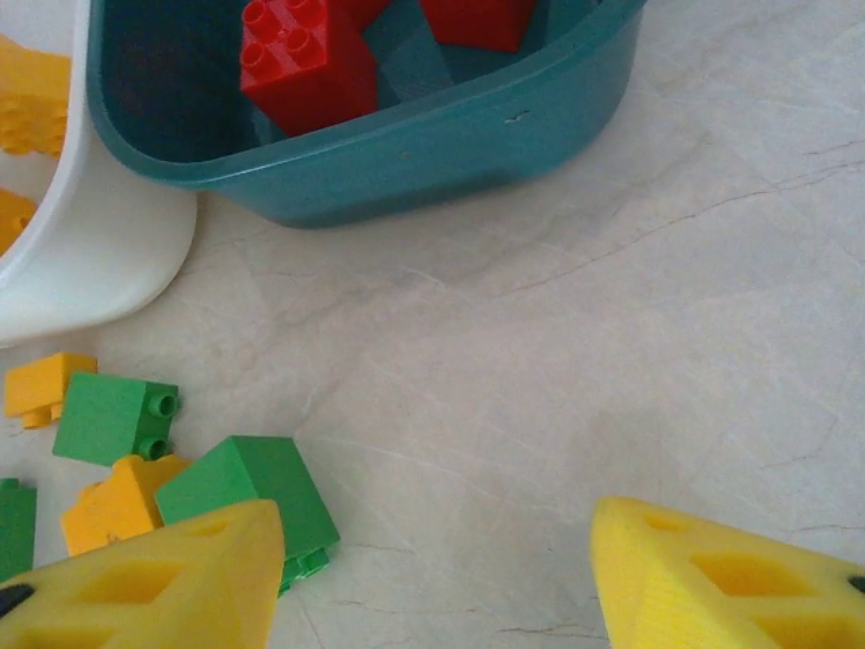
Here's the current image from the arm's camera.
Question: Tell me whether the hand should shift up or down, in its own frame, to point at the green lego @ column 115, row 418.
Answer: down

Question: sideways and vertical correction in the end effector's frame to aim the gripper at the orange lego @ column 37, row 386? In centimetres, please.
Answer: left by 15.4cm; down by 3.9cm

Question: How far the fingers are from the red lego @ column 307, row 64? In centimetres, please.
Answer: 14.1cm

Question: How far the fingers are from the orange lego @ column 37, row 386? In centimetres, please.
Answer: 19.0cm

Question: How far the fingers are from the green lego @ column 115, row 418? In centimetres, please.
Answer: 14.8cm

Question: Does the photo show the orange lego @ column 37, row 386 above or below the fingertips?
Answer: above

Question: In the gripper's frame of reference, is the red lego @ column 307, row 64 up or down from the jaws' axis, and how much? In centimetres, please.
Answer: up by 7.3cm

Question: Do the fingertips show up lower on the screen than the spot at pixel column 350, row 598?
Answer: no

